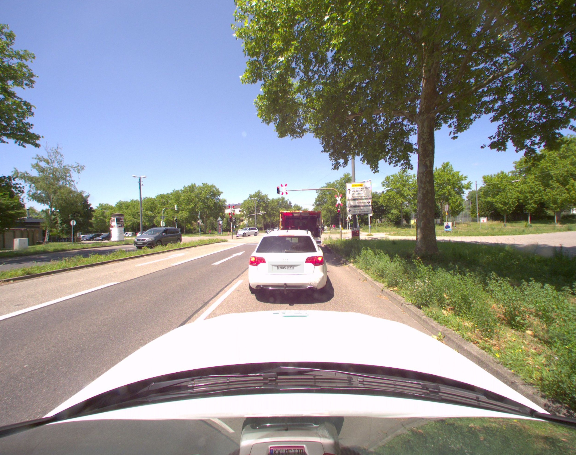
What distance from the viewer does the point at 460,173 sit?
48.3 meters

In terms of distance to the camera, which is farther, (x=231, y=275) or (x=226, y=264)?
(x=226, y=264)

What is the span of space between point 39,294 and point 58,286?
728mm

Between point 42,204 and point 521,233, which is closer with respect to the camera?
point 521,233

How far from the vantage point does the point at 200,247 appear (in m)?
18.2

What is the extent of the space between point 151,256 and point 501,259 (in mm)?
15929

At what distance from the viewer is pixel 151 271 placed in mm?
8100

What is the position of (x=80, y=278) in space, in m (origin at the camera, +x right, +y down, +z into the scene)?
(-6.63, 1.60, 7.18)

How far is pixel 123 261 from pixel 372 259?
1136 centimetres

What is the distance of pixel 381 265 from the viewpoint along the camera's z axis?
5.72 metres

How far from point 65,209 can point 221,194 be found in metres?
43.2

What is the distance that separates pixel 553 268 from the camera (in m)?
5.34

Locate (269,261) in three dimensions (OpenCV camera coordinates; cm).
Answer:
(-37, 66, 449)

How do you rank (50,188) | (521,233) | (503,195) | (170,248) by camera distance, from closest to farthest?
(170,248)
(521,233)
(50,188)
(503,195)

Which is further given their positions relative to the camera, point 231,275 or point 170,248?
point 170,248

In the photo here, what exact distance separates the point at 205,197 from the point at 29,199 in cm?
4126

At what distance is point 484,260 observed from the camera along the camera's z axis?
23.9ft

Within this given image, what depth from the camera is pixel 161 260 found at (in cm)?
1076

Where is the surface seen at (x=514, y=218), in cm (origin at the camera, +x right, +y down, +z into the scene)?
(5627, -229, 5572)

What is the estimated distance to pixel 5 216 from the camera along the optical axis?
21.7 metres

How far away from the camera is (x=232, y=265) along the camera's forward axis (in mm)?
9026

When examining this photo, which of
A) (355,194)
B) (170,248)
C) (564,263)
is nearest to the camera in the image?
(564,263)

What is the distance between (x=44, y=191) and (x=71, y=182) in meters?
4.08
